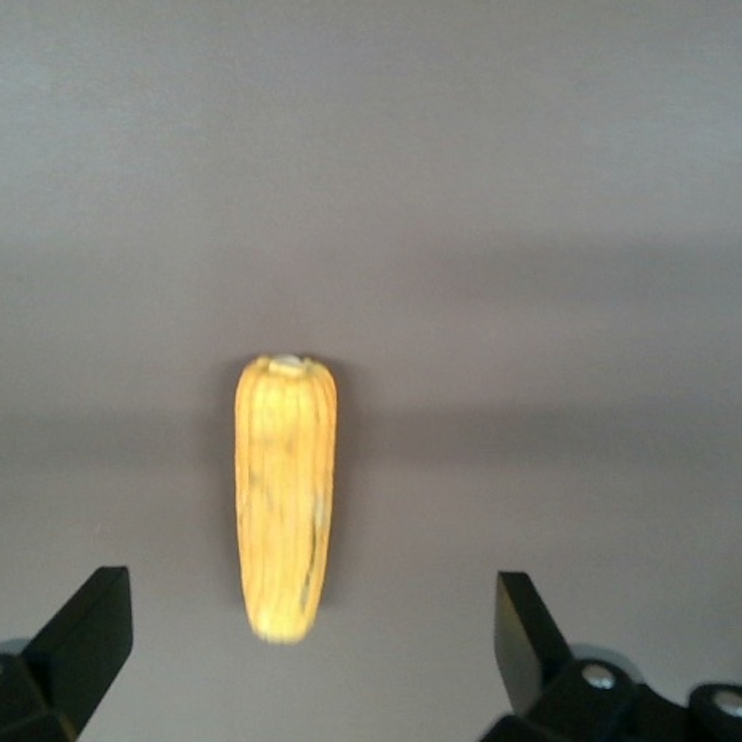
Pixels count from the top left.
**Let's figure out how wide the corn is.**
~4.7 cm

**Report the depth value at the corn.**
~28.8 cm

